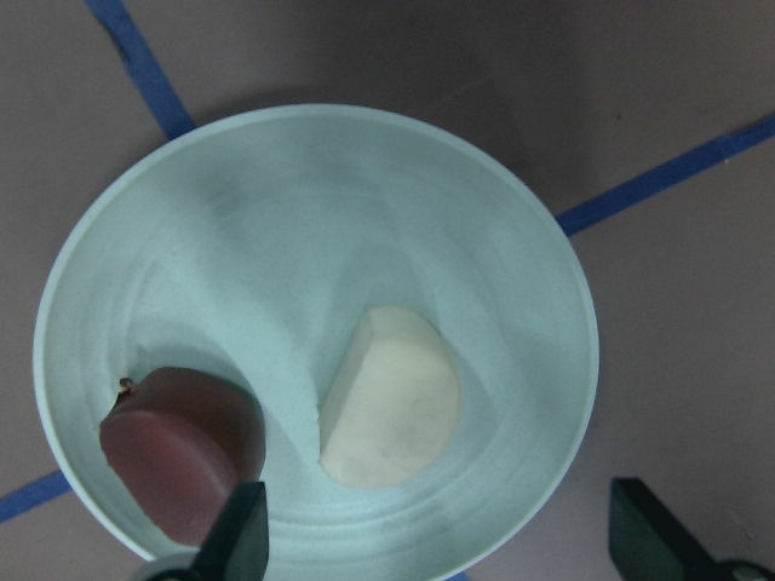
- Current distance from fingertips to the pale green plate at pixel x=233, y=259, in meters?
- approximately 0.108 m
